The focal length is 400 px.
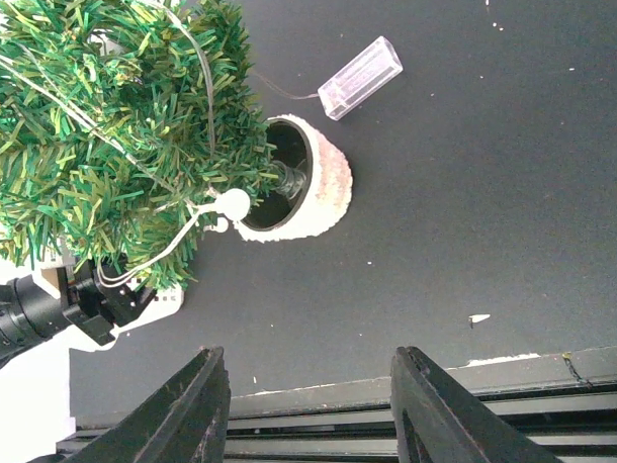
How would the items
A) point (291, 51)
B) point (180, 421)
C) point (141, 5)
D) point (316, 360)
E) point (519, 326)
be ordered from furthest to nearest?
point (291, 51), point (316, 360), point (519, 326), point (141, 5), point (180, 421)

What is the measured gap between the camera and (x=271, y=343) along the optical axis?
40.2cm

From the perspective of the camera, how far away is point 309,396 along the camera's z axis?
0.368 m

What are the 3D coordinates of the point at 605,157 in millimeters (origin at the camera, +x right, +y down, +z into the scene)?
(178, -45, 240)

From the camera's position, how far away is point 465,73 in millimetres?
301

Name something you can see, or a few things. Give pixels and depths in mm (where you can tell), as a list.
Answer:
- white bead [233,203]: 211 mm
- thin light-string wire [208,80]
- clear battery box [360,78]

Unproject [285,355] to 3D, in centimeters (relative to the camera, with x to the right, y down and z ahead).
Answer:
(-2.2, 12.2, 38.8)

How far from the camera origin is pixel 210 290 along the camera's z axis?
475 millimetres

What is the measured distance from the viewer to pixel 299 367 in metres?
0.375

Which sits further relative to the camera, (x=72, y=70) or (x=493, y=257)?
(x=493, y=257)

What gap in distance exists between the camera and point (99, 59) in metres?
0.171

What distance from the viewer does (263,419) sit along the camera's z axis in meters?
0.405

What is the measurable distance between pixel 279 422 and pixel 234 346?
3.75 inches

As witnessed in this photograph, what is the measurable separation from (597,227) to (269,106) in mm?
328

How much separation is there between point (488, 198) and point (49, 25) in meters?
0.276

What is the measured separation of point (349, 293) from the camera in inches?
13.67

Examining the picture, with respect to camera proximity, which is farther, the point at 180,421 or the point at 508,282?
the point at 508,282

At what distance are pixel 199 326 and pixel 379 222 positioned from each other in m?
0.273
